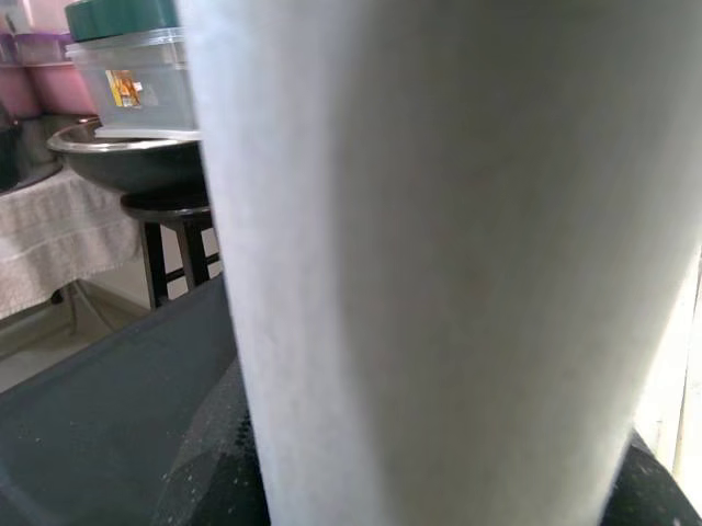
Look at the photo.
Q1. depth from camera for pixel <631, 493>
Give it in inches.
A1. It's 2.6 inches away.

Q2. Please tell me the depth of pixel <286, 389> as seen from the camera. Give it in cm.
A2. 6.1 centimeters, roughly.

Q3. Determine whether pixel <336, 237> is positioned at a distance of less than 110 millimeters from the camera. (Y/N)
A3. Y

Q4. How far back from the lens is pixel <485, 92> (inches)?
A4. It's roughly 1.7 inches from the lens.

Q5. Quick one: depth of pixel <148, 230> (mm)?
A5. Its depth is about 803 millimeters.

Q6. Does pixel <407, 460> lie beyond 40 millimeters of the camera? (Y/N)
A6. Y

